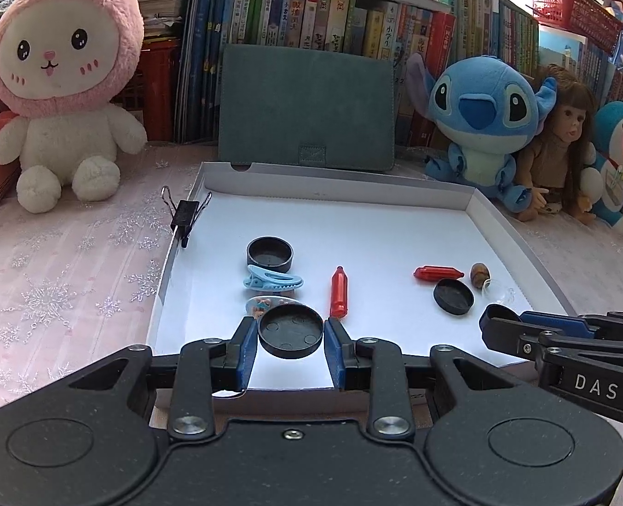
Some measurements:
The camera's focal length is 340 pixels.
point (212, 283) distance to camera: 230 mm
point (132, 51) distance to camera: 248 mm
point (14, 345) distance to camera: 153 mm
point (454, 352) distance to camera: 95 mm
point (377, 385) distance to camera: 79 mm
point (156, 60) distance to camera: 327 mm
